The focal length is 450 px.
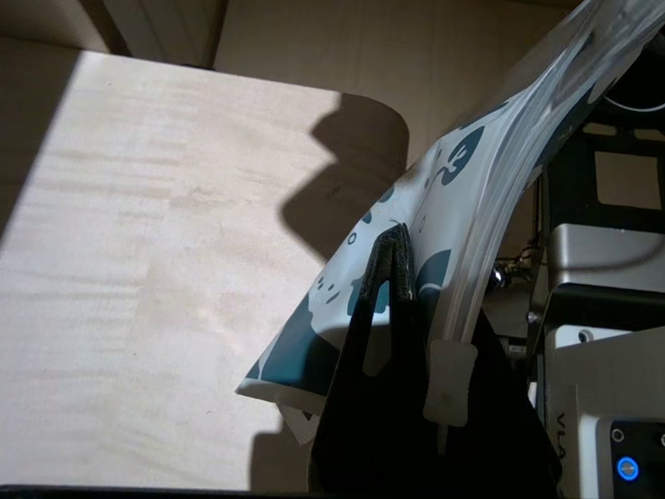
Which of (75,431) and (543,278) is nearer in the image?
(75,431)

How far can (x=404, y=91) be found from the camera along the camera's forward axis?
1180mm

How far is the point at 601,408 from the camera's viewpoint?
0.835 feet

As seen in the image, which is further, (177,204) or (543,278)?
(543,278)

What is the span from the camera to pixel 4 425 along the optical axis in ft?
0.716

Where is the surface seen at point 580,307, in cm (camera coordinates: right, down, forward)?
(19.6, 4.6, 33.8)

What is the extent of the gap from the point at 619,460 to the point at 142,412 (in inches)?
12.83

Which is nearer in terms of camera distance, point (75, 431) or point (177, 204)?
point (75, 431)

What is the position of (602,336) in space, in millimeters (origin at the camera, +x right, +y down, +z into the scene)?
(207, 67, 326)

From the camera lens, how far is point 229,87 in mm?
282

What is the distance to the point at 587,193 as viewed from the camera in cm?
36.4

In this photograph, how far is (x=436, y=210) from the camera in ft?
0.316

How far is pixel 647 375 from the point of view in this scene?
214mm

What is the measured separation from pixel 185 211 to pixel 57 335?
0.087m

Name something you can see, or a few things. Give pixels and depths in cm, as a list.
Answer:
- pale wooden table (134, 242): 24.8 cm
- printed bag (459, 188): 9.0 cm

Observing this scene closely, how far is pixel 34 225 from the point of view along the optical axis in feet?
0.823

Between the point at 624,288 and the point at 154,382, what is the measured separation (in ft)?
1.091

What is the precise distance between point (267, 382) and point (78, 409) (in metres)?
0.142
